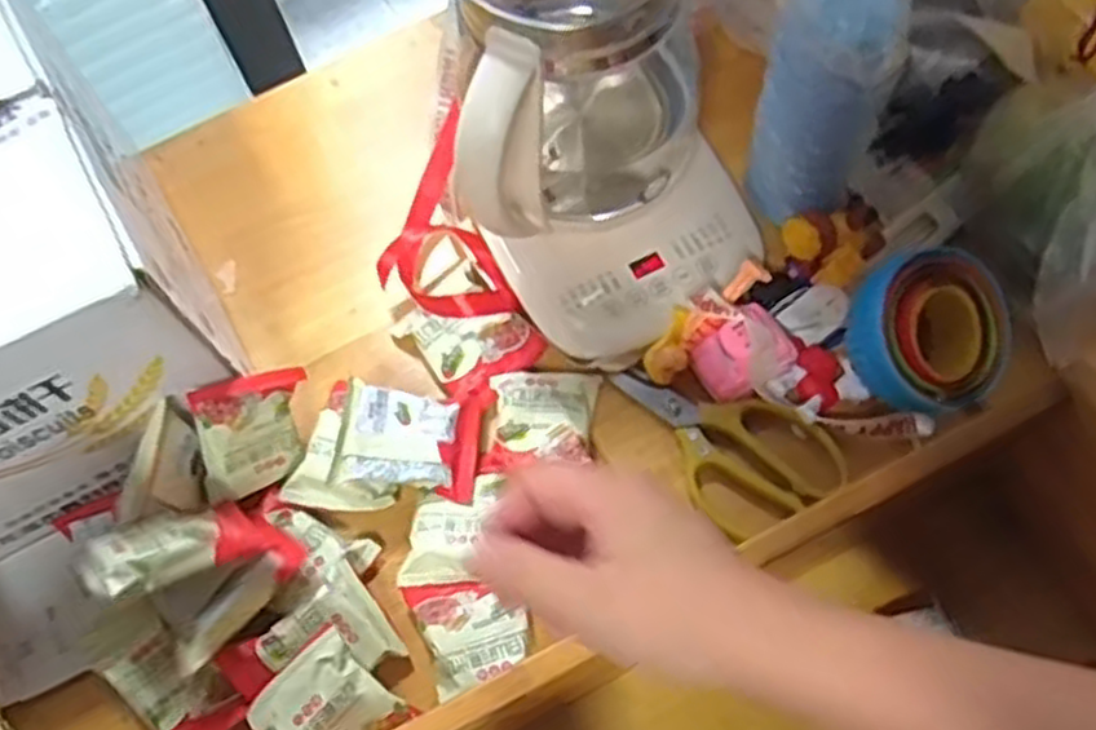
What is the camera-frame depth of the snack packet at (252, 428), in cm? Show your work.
Edge pixels: (243, 376), (243, 501)
Physical span parallel to the image plane: about 7.6 cm
Apparent span = 501 - 376 = 125 px
Focal length: about 940 px
Depth = focal length * physical span / apparent span = 940 * 7.6 / 125 = 57.2 cm
